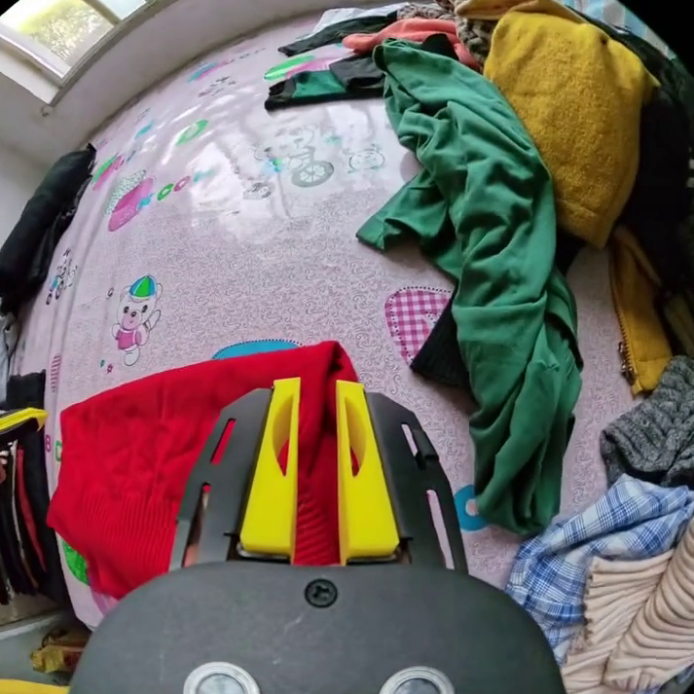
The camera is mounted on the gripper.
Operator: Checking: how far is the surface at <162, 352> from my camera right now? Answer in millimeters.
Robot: around 280 mm
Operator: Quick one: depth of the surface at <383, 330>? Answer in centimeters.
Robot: around 23.7 cm
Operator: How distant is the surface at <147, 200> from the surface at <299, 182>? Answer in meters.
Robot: around 0.323 m
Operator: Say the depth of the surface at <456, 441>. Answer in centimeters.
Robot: around 20.2 cm
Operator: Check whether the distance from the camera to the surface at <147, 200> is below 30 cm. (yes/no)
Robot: no
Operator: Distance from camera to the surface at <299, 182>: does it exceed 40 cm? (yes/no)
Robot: no
